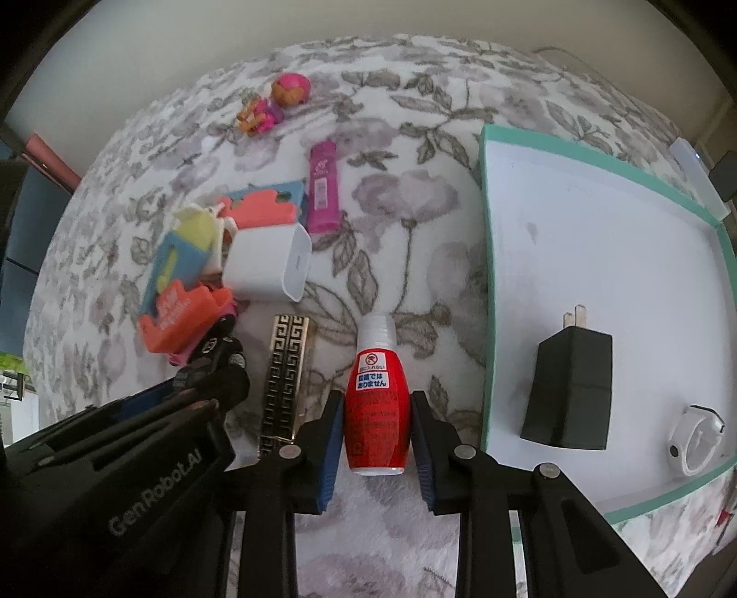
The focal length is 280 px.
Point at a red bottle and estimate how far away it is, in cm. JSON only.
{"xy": [377, 393], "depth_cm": 10.9}
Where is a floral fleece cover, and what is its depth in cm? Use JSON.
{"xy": [403, 104], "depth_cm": 19.5}
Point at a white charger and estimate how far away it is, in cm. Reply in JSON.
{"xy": [267, 264], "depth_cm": 14.2}
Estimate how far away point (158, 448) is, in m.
0.04
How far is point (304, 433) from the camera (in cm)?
8.8
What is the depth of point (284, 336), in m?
0.14
